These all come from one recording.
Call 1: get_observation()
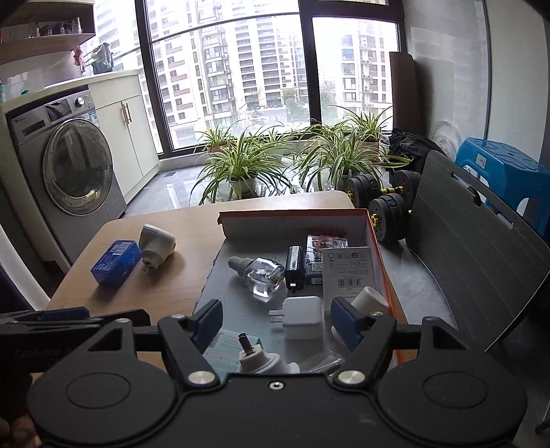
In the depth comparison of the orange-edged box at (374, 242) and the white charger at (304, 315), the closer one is the white charger.
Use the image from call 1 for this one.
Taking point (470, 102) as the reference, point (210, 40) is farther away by 53.1 cm.
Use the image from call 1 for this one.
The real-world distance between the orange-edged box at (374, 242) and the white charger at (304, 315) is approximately 13.2 cm.
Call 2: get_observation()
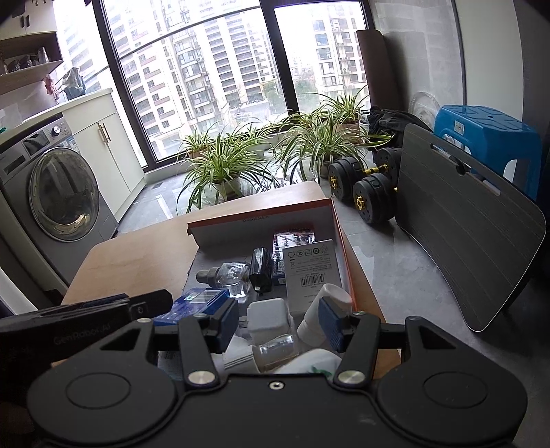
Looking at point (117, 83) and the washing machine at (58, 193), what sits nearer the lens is the washing machine at (58, 193).
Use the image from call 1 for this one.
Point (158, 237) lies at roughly 37.6 cm from the camera.
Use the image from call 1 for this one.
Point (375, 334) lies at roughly 7.7 cm from the camera.
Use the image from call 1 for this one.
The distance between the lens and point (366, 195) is 100.8 cm.
